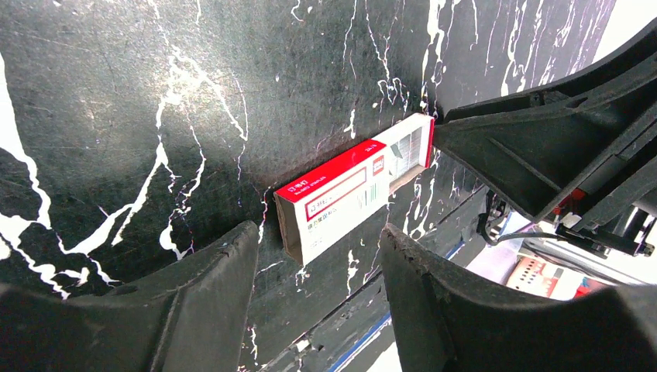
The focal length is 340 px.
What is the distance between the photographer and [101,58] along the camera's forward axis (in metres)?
0.089

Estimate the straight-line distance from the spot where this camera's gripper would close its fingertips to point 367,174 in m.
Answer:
0.043

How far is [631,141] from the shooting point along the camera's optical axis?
0.149 meters

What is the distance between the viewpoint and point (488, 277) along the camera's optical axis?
2.000 feet

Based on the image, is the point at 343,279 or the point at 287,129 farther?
the point at 343,279

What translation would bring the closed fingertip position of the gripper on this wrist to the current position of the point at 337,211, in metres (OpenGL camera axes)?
(0.010, 0.007, -0.014)

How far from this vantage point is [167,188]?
0.116 metres

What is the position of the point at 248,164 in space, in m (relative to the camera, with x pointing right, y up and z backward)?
(-0.030, 0.010, -0.136)

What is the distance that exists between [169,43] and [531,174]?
0.629 ft

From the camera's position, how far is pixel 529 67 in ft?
1.104

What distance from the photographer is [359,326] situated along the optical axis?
0.917ft

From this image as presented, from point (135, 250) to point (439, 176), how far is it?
0.232 meters

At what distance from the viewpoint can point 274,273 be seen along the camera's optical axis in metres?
0.174

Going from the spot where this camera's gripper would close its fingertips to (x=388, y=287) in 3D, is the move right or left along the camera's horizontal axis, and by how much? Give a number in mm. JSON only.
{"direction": "right", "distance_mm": 28}

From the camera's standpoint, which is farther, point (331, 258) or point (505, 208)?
point (505, 208)

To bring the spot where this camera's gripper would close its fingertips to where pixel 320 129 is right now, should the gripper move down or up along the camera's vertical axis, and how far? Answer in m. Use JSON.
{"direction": "up", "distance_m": 0.046}

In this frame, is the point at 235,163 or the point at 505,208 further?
the point at 505,208

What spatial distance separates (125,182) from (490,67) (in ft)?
0.898

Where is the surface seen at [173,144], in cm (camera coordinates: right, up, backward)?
(-5.0, 1.5, -11.2)

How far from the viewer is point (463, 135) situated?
0.668 feet

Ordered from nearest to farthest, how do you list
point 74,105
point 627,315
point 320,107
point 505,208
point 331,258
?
point 627,315
point 74,105
point 320,107
point 331,258
point 505,208

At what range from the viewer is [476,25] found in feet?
0.743

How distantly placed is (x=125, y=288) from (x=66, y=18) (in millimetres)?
67

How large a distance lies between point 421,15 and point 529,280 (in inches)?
30.55

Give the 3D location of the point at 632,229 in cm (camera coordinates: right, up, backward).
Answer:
(33.0, -4.3, -35.2)

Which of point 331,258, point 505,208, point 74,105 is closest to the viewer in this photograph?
point 74,105

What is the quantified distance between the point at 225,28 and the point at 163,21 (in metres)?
0.020
